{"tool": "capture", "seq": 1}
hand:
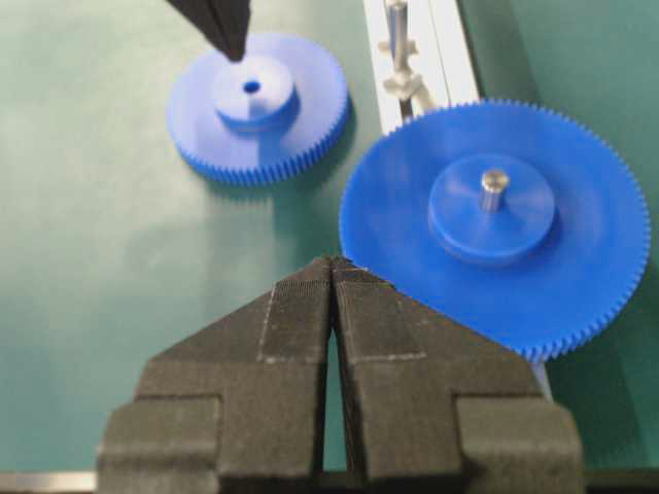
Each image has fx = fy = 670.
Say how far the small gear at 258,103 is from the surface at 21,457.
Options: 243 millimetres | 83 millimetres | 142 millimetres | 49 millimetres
243 millimetres

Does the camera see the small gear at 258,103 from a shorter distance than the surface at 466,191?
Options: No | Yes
No

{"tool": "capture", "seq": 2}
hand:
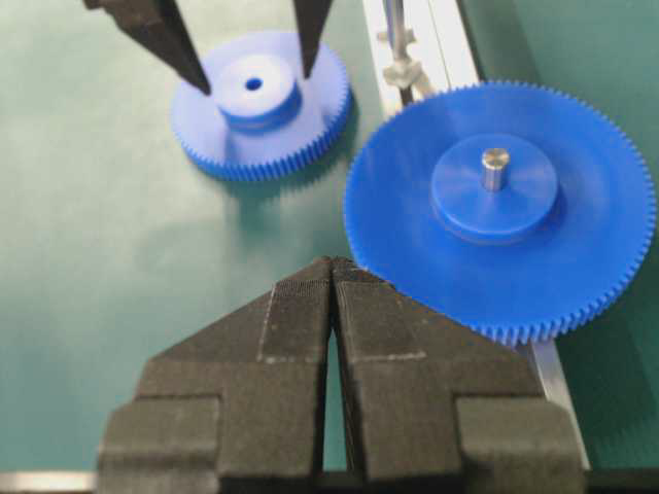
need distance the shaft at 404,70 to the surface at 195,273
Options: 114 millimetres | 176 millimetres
176 millimetres

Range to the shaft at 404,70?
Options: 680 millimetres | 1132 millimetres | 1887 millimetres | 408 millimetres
408 millimetres

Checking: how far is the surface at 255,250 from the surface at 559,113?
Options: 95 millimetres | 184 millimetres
184 millimetres

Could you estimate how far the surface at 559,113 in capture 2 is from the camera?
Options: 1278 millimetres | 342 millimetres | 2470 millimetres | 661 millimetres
342 millimetres

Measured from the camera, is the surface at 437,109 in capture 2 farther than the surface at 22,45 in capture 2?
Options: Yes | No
No

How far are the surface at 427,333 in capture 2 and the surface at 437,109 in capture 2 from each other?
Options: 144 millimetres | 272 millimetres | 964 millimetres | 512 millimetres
272 millimetres

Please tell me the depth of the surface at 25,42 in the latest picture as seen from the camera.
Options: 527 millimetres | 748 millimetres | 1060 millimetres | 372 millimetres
527 millimetres

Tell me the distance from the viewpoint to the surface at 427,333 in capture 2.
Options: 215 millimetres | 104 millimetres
104 millimetres

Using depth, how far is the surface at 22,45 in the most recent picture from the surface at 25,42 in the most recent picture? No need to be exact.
4 millimetres

